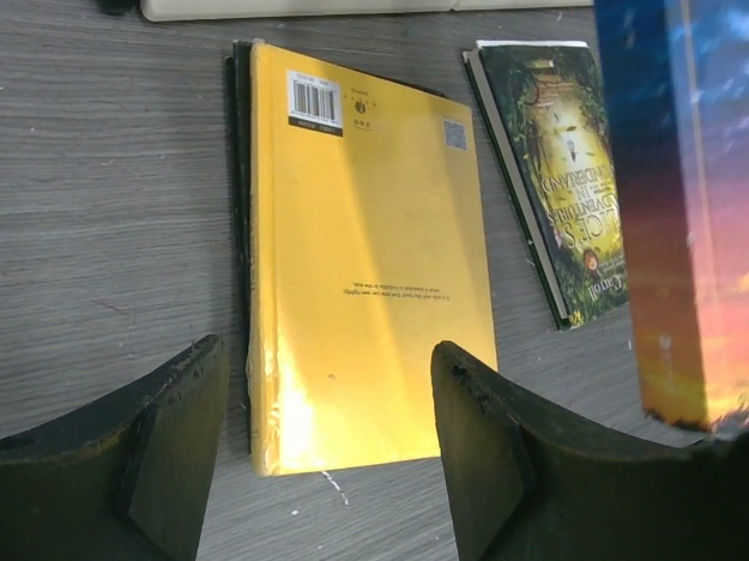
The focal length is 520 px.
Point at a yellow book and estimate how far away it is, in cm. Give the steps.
Location: (369, 263)
Opposite edges: (370, 463), (374, 77)
Apparent span = √((374 - 370)² + (463 - 77)²) = 386 px
Physical span ≈ 21.2 cm
Depth = focal length × physical span / apparent span = 520 × 21.2 / 386 = 28.6 cm
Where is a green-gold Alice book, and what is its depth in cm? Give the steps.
Location: (536, 78)
Opposite edges: (523, 42), (614, 308)
Apparent span = √((614 - 523)² + (308 - 42)²) = 281 px
Physical span ≈ 21.9 cm
Depth = focal length × physical span / apparent span = 520 × 21.9 / 281 = 40.5 cm
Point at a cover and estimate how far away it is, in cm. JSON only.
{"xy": [723, 68], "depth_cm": 14.5}
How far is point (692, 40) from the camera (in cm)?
14.4
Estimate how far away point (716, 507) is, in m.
0.04
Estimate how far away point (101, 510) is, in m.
0.07
